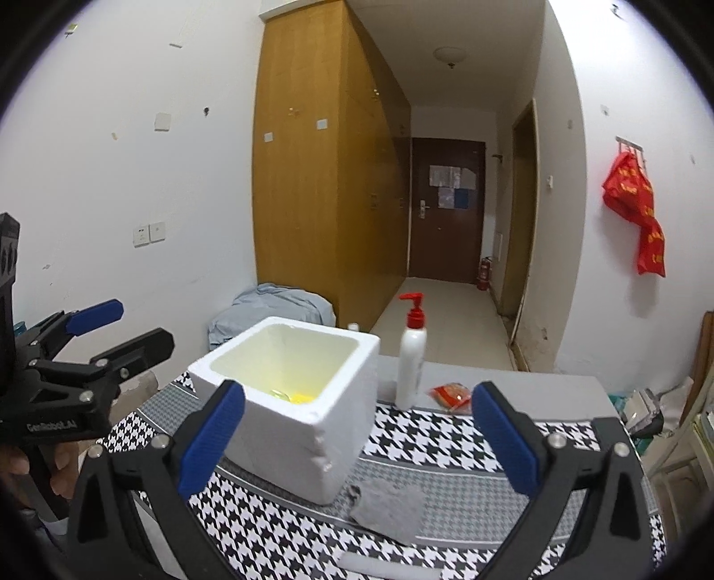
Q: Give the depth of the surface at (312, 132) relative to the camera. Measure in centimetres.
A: 127.4
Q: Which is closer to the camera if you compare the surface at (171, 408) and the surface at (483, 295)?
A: surface at (171, 408)
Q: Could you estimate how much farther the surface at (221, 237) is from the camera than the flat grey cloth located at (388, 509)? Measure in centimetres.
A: 110.0
